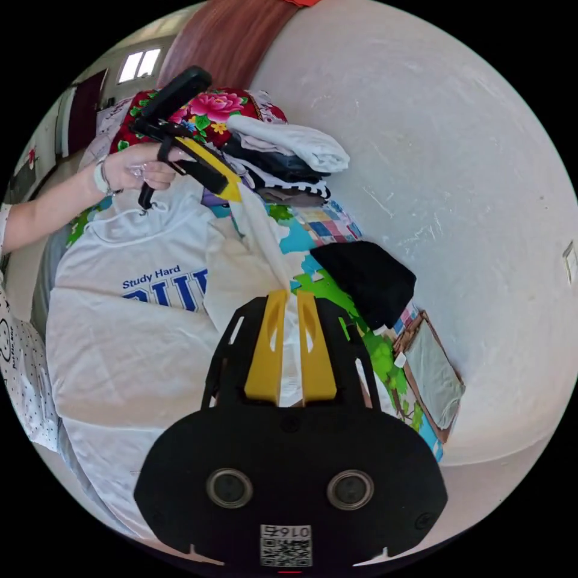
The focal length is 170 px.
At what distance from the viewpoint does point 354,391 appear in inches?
2.27

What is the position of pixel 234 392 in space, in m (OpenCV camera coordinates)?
(-0.022, 0.039, 0.058)

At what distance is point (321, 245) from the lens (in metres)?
0.475

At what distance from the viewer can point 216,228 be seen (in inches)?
12.74

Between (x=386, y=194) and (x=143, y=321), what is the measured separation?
0.794m

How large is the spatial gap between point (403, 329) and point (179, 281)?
2.011ft

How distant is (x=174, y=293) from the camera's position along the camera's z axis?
0.255 meters

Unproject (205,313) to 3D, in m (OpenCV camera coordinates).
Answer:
(-0.144, 0.034, 0.262)

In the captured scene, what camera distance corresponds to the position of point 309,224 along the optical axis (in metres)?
0.543

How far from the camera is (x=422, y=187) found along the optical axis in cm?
41.5

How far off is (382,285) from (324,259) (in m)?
0.166

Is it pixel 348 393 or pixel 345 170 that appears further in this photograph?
pixel 345 170

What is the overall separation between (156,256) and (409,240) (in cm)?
76.2

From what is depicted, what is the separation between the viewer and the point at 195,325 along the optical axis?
9.57 inches

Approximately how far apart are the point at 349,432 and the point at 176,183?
49.4 centimetres

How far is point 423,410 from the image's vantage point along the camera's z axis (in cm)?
33.5

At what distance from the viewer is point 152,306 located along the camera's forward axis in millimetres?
224

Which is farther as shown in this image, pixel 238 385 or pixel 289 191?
pixel 289 191

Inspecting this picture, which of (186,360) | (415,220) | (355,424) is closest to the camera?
(355,424)

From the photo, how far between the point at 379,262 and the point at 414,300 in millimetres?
270

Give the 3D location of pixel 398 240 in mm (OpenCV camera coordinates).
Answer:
(412, -201, 561)

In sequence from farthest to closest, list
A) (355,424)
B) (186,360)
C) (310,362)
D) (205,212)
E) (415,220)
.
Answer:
(415,220) > (205,212) > (186,360) > (310,362) > (355,424)

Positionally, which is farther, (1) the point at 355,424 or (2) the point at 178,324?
(2) the point at 178,324
